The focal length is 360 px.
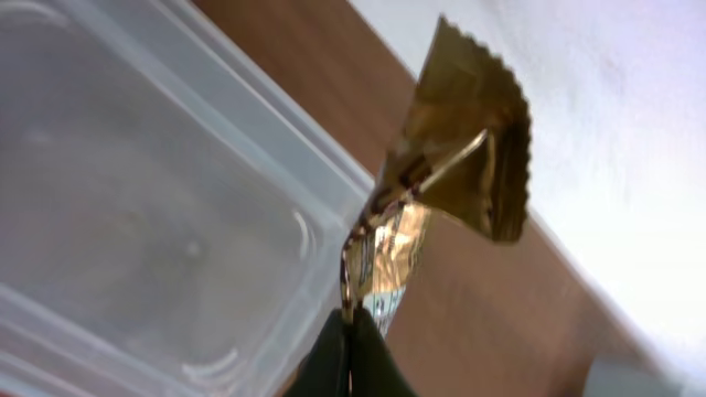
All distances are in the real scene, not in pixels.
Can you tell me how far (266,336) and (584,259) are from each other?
44.9 centimetres

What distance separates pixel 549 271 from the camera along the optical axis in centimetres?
46.2

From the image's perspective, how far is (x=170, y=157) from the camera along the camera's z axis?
250 millimetres

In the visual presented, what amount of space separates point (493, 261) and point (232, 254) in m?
0.29

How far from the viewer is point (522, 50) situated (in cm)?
36.0

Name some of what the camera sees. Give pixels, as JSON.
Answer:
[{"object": "brown wrapper", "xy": [452, 165]}, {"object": "clear plastic tub", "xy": [166, 199]}]

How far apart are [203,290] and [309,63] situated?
0.22m

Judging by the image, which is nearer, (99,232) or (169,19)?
(99,232)

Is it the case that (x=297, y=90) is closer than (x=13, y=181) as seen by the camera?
No

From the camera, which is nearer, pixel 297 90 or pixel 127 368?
pixel 127 368

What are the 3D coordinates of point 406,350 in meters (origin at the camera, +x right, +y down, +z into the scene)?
(0.051, 0.146, 0.347)

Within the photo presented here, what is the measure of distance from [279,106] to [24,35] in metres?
0.17

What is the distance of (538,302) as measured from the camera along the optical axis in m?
0.45

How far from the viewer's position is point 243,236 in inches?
10.95

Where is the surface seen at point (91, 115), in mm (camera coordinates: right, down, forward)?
(-171, -55, 230)

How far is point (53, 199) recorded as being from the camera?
0.22 metres

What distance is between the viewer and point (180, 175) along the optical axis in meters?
0.25

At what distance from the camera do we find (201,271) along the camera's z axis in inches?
10.31
